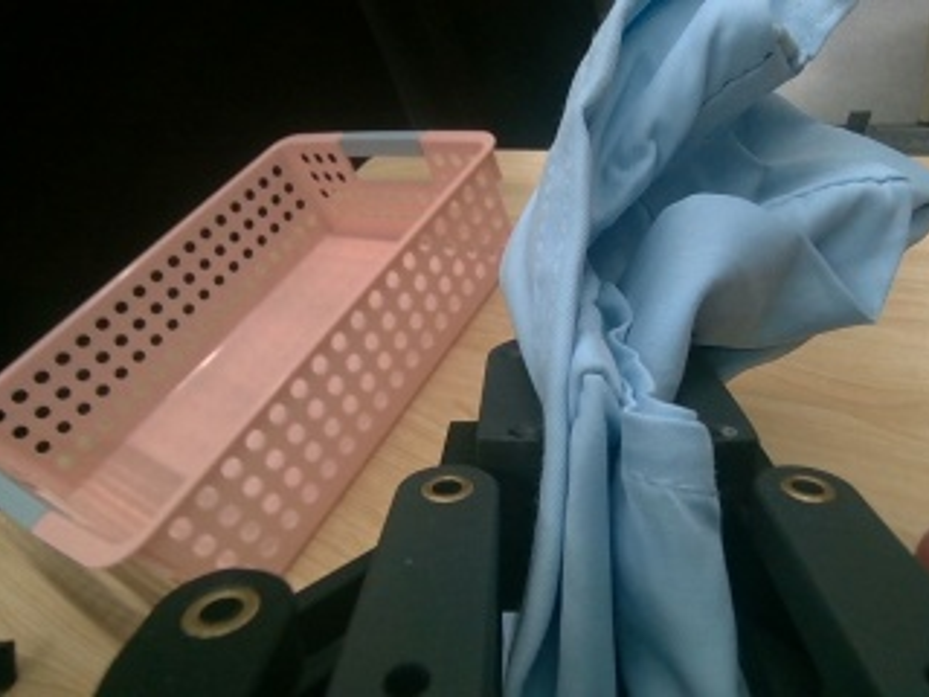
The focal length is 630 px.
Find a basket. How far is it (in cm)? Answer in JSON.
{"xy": [236, 361], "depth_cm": 43.7}
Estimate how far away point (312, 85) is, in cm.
114.8
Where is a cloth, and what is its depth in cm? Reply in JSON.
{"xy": [651, 361], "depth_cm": 8.8}
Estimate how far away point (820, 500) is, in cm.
7.1
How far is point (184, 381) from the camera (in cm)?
43.7
